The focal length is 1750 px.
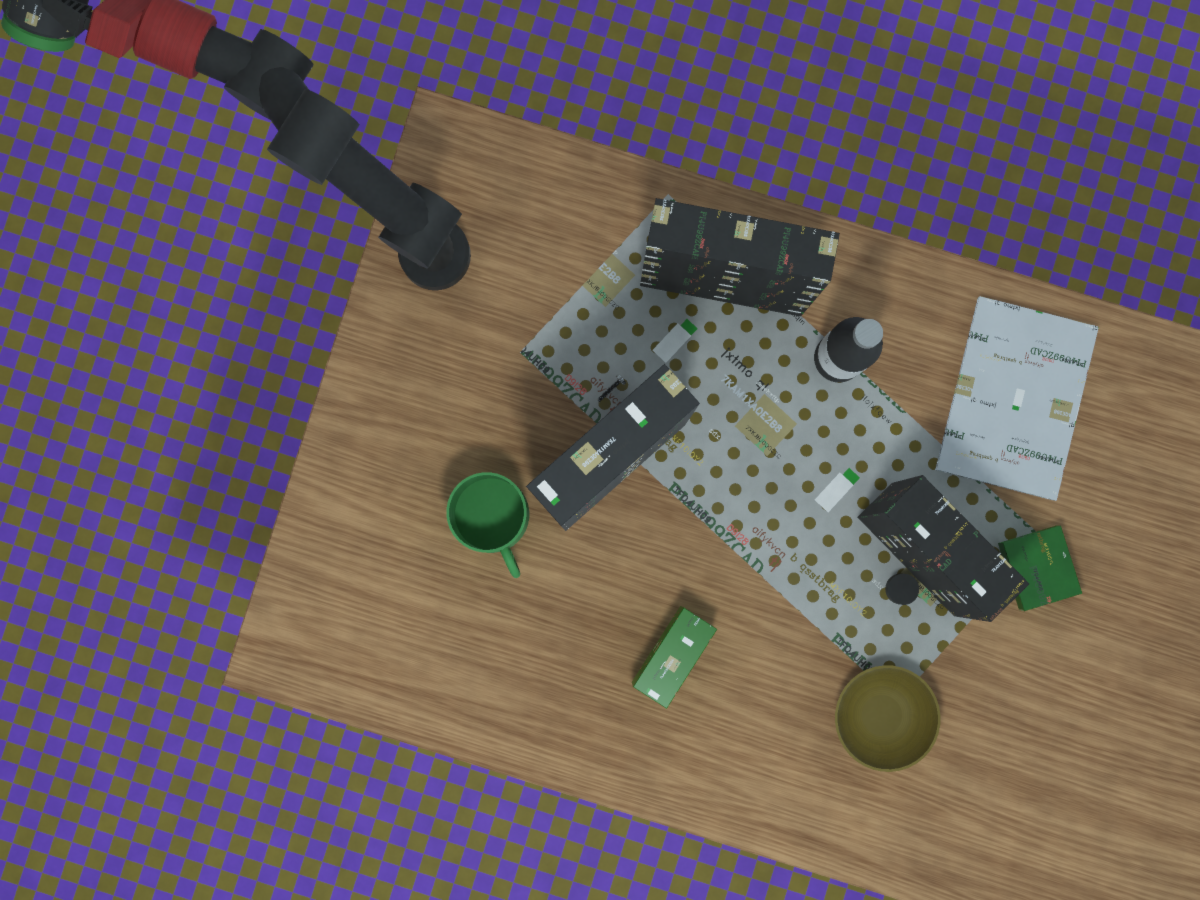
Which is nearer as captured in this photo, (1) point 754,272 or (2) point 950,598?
(1) point 754,272

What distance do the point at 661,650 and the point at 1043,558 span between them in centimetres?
46.7

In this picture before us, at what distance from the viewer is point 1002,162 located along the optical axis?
2.975 m

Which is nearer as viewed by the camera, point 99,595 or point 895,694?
point 895,694

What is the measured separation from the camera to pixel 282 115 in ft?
5.701

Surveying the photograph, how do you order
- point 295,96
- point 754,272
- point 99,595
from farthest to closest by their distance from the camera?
point 99,595 → point 754,272 → point 295,96

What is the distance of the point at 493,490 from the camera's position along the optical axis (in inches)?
82.11

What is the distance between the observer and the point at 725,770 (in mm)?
2070

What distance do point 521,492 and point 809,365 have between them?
1.256 ft

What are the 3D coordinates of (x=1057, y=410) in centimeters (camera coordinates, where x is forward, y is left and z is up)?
(208.8, -54.6, 4.7)

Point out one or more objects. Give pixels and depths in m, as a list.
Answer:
- mug (488, 515): 2.084 m
- cylinder (902, 589): 2.063 m

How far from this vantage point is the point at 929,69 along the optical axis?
2985mm

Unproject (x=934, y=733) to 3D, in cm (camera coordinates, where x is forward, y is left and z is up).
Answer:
(203.2, -38.9, -32.9)

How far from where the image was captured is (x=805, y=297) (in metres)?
1.963

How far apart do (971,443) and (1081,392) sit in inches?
5.74

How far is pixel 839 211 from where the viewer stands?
9.741ft

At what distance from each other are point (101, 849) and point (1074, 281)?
1886 mm

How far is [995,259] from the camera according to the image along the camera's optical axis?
9.727 feet
